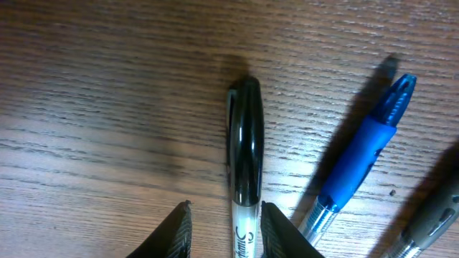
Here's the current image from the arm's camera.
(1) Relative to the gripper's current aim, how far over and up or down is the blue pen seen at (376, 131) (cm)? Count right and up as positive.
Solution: (5.3, 3.6)
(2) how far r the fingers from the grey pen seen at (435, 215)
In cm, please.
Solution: 9.0
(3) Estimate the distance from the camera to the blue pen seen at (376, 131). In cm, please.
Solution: 8.1
